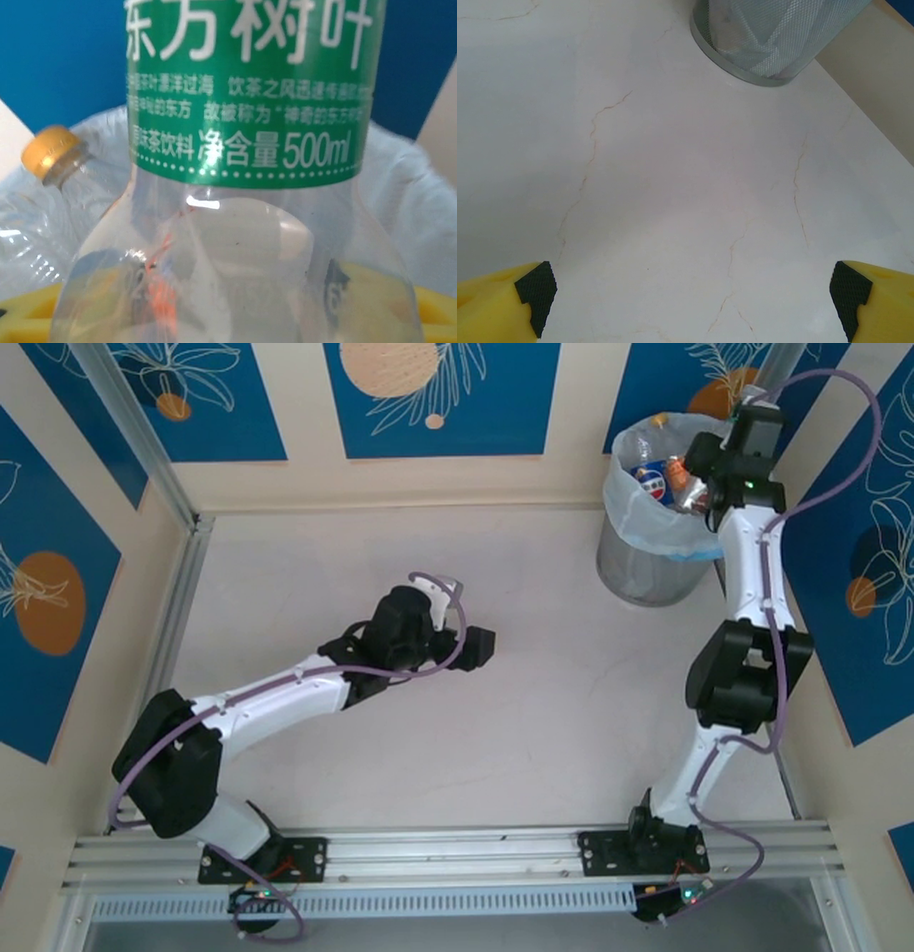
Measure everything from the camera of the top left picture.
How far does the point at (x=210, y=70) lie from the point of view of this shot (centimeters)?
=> Its depth is about 6.8 cm.
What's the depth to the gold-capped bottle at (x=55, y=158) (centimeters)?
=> Roughly 15.7 cm from the viewpoint.
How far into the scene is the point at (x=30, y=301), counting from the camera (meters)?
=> The point at (x=30, y=301) sits about 0.067 m away.
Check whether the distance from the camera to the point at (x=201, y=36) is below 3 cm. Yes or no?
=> no
